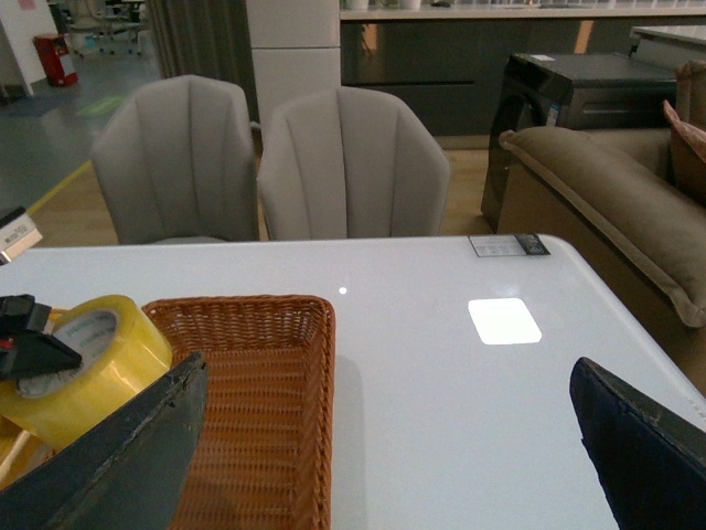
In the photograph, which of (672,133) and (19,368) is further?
(672,133)

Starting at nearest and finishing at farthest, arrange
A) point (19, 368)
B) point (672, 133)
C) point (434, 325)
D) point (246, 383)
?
point (19, 368) → point (246, 383) → point (434, 325) → point (672, 133)

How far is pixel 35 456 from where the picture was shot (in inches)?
16.93

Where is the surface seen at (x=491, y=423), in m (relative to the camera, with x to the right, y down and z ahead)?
(0.155, 0.172, 0.492)

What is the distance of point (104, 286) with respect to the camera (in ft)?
2.312

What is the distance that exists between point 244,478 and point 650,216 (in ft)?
3.437

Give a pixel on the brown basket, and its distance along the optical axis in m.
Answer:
(259, 387), 0.506 m

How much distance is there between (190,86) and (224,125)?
136 millimetres

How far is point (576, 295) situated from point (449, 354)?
273 millimetres

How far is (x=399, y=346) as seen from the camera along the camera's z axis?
23.08 inches

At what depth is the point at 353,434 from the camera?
46.7 centimetres

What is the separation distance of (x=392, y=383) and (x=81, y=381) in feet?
1.094

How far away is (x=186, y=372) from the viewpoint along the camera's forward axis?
89mm

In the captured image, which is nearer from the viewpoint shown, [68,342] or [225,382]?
[68,342]

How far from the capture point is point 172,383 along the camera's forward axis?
8.5 cm

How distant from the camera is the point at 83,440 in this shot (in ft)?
0.232

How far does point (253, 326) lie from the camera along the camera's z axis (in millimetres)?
552

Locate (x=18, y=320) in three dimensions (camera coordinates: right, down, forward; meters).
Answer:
(-0.237, 0.036, 0.307)

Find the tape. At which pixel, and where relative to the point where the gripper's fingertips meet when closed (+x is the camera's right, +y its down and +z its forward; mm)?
(87,360), offset (-214, 47, 237)
